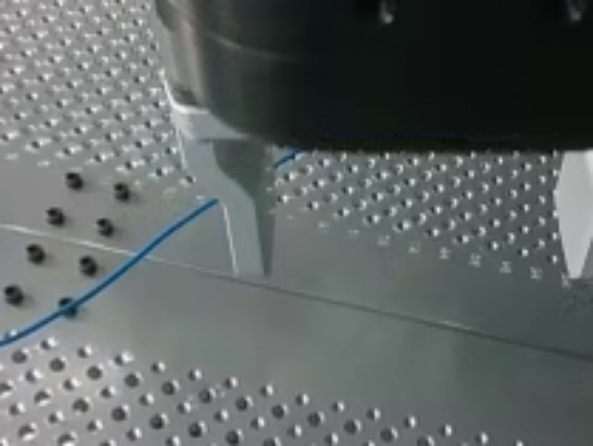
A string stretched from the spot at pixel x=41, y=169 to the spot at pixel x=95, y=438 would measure 19.0 cm.
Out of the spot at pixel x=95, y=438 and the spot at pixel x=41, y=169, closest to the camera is the spot at pixel x=95, y=438.
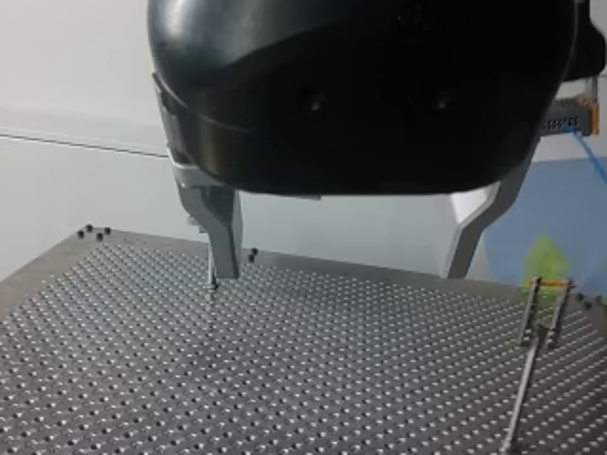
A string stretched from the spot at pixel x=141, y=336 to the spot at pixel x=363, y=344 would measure 25.3 cm.
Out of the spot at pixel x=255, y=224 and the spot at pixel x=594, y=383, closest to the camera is the spot at pixel x=594, y=383.
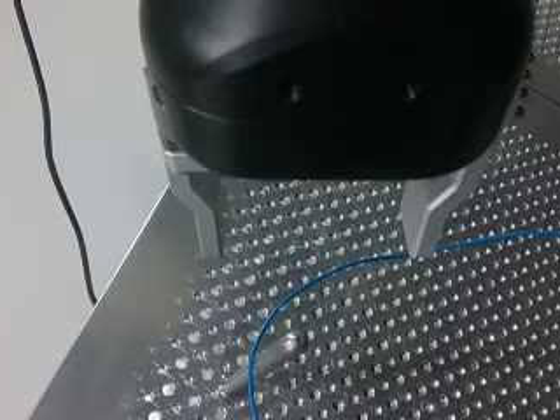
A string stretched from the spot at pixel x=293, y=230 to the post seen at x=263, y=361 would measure 18.7 cm.
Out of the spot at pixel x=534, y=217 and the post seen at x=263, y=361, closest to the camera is the post seen at x=263, y=361.
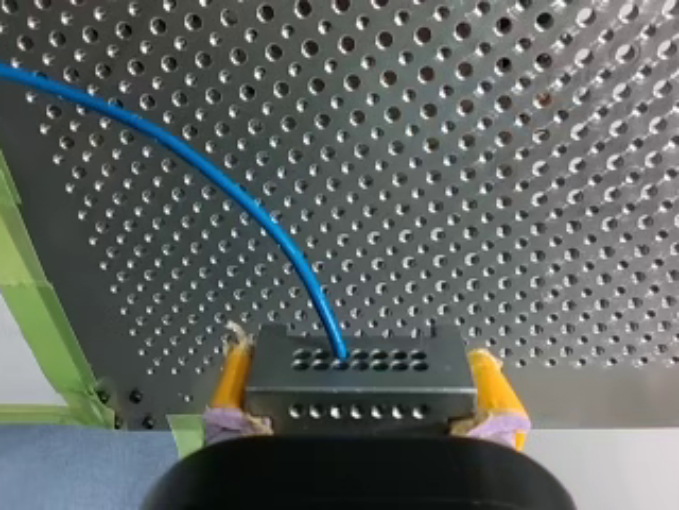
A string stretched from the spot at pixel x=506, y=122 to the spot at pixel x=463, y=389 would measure 26.8 cm.
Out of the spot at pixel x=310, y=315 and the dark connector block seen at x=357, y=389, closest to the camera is the dark connector block seen at x=357, y=389.
